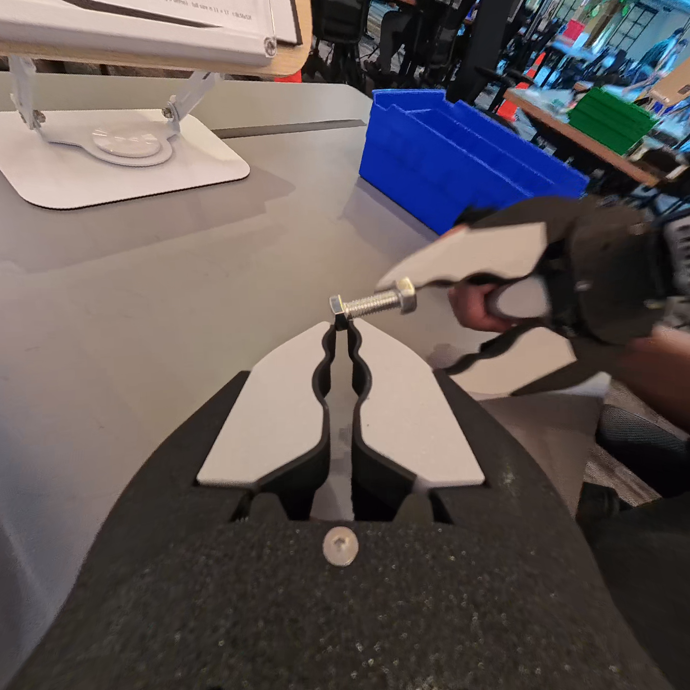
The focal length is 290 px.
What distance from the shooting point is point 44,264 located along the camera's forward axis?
0.225 meters

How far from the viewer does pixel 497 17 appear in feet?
5.371

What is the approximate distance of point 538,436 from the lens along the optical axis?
27.1 centimetres

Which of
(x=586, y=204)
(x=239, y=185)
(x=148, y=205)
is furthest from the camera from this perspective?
(x=239, y=185)

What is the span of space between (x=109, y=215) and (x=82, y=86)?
0.267 meters

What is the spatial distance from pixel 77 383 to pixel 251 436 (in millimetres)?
187

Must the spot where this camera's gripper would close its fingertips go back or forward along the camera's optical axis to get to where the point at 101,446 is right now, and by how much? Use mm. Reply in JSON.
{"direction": "forward", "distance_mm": 29}

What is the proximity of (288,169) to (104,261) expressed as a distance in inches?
10.65

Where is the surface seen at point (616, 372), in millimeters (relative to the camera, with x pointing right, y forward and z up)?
(259, 276, -26)

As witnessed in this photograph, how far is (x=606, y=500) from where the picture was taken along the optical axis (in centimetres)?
33.3

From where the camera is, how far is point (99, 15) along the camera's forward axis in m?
0.180

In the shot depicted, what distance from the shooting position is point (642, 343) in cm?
25.2

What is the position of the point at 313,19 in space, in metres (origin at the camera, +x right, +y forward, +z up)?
(-0.240, 2.186, 2.455)

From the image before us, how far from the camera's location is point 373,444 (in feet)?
0.232

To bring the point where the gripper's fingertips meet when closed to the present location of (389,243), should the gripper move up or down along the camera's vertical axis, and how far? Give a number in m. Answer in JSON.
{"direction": "up", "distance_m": 0.122}

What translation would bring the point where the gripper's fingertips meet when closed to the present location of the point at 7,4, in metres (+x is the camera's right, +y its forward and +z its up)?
(-0.181, 0.012, 0.173)

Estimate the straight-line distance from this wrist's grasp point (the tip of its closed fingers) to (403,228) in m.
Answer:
0.317

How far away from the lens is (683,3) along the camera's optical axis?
393.6 cm

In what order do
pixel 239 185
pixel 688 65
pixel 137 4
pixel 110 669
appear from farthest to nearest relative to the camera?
pixel 688 65 → pixel 239 185 → pixel 137 4 → pixel 110 669

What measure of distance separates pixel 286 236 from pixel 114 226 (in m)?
0.158

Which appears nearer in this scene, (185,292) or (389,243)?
(185,292)

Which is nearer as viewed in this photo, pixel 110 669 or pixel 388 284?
pixel 110 669

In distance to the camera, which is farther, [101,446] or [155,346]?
[155,346]

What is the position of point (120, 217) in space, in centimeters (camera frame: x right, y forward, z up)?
(-21.1, 27.3, 12.1)

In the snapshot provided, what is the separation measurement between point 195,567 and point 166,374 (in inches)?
7.46

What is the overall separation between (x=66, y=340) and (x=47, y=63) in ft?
8.426

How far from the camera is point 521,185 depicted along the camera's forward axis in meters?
0.480
